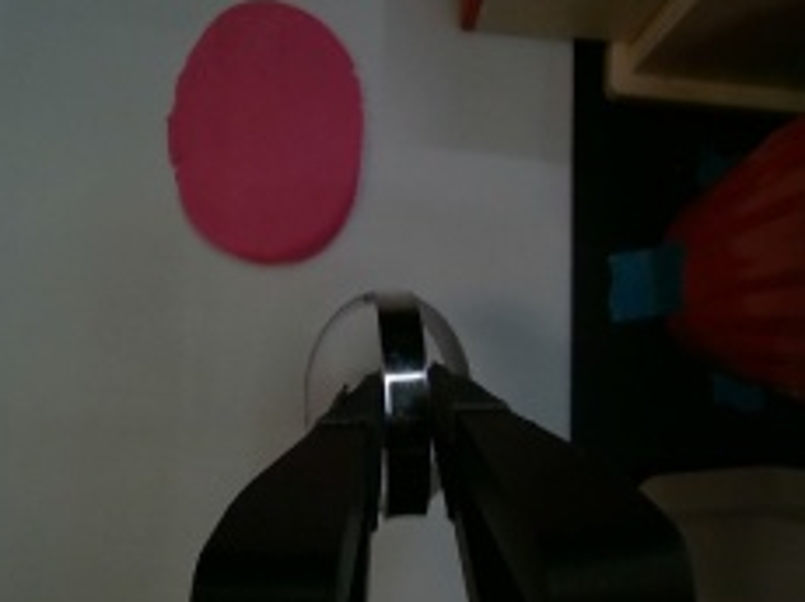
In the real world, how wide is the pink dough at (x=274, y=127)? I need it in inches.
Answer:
approx. 3.3 in
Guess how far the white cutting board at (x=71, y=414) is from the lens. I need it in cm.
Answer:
approx. 23.7 cm
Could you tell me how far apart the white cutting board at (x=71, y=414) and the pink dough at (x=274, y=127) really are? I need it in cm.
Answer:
approx. 12.9 cm
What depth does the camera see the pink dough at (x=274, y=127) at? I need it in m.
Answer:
approx. 0.240 m
